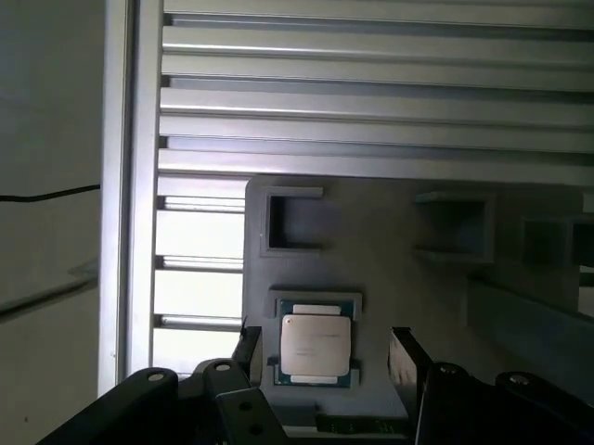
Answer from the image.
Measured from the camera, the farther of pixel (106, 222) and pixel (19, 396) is pixel (19, 396).
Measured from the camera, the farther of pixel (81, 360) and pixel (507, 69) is pixel (81, 360).
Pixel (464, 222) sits 0.222 m from the camera.
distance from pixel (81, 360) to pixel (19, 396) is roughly 0.228 m
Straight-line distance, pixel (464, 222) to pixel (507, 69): 0.106 m.
